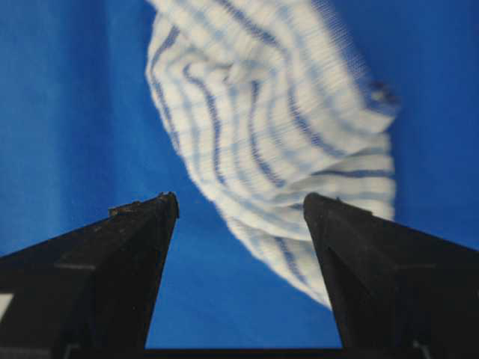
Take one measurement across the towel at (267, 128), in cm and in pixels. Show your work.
Physical size ≈ 9.3 cm
Opposite edges: (197, 186), (353, 60)
Size in the image = sqrt((353 - 197)^2 + (186 - 60)^2) = 201 px
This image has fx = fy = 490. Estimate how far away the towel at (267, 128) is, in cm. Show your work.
Depth = focal length * physical size / size in the image = 490 * 9.3 / 201 = 22.7 cm
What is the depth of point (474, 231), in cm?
27.4
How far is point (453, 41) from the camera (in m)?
0.274
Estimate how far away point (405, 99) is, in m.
0.270
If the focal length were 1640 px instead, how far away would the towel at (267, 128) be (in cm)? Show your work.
Depth = focal length * physical size / size in the image = 1640 * 9.3 / 201 = 75.9 cm
